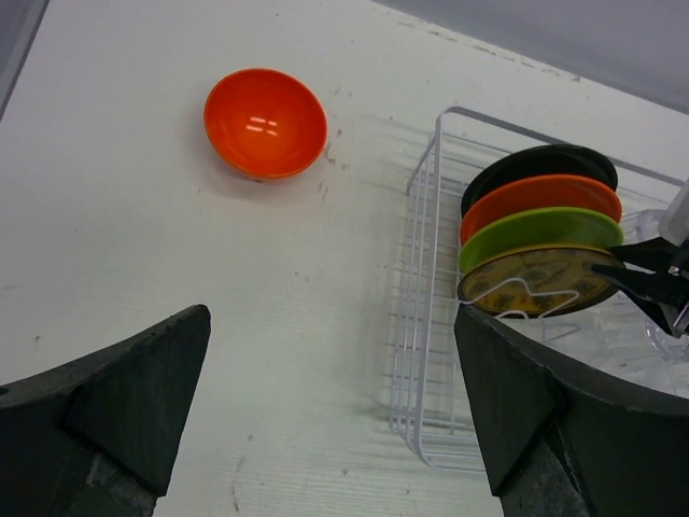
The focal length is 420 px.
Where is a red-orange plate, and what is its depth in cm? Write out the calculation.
Position in the image: (266, 124)
Endpoints: (215, 85), (314, 160)
Apparent size = √((314 − 215)² + (160 − 85)²) = 124 px
Physical size ≈ 11.2 cm
Distance = focal length × physical size / apparent size = 420 × 11.2 / 124 = 37.9 cm
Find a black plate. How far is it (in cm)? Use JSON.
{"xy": [563, 158], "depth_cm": 37.2}
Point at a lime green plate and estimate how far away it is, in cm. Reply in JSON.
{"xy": [561, 225], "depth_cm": 35.2}
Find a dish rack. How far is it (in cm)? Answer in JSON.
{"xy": [610, 336], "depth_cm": 50.9}
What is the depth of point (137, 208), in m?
0.39
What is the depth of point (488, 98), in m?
0.55
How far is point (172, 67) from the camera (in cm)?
43.0
